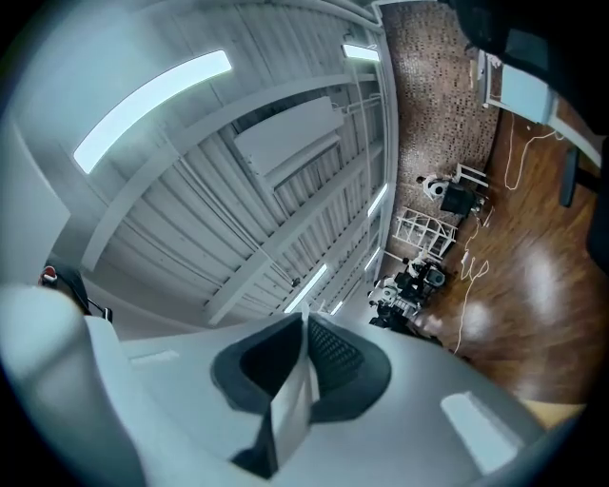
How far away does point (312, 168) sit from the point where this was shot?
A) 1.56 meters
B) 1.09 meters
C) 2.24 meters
C) 2.24 meters
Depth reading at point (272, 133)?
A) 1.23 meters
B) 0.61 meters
A) 1.23 meters
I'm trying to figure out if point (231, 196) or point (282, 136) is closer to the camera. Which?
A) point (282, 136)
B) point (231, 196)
A) point (282, 136)
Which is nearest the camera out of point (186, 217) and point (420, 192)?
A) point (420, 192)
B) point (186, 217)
B) point (186, 217)
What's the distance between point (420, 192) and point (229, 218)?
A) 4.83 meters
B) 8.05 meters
A) 4.83 meters
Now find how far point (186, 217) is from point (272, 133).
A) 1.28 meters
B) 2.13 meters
A) 1.28 meters
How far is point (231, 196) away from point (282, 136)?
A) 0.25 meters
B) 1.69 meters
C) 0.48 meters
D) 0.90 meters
D) 0.90 meters
